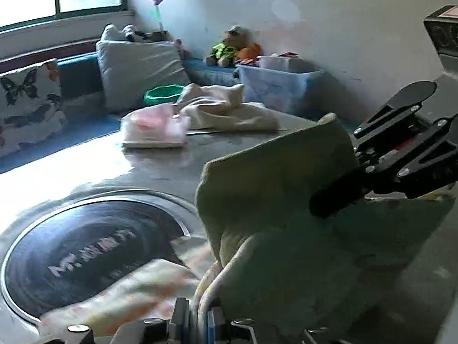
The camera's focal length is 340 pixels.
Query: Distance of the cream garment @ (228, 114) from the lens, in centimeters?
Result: 74.9 cm.
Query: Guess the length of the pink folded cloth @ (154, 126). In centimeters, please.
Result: 13.2 cm.
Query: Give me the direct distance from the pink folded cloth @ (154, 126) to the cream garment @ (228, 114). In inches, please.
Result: 7.9 in.
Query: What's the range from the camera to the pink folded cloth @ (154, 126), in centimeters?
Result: 63.0 cm.
